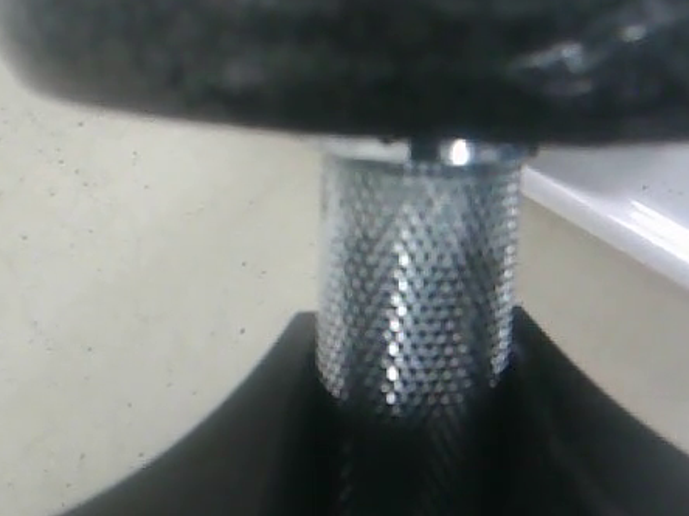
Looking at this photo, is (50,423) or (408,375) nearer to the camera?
(408,375)

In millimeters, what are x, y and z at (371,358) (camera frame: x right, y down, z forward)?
(3, 12, 94)

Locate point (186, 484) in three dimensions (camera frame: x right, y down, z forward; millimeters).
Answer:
(-14, 21, 73)

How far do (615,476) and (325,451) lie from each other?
0.040m

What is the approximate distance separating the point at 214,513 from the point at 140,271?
0.187 metres

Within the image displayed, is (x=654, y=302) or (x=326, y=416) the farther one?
(x=654, y=302)

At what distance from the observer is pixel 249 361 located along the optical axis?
228mm

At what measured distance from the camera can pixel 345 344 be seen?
3.77 inches

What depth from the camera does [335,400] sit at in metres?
0.098

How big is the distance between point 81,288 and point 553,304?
0.144 meters

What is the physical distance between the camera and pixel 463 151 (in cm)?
8.6

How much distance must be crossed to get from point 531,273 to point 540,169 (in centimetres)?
3.4

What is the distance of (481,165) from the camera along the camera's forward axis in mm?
87

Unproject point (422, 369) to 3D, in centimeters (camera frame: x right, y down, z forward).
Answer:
(1.0, 1.4, 9.3)

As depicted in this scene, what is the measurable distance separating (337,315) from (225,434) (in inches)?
0.81

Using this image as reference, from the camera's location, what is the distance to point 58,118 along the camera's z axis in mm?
270

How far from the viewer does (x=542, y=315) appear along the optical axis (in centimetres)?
21.6

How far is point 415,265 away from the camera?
9.0cm

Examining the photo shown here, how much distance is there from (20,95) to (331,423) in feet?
0.735

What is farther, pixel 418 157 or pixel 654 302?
pixel 654 302

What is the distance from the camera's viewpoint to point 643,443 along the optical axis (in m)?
0.079
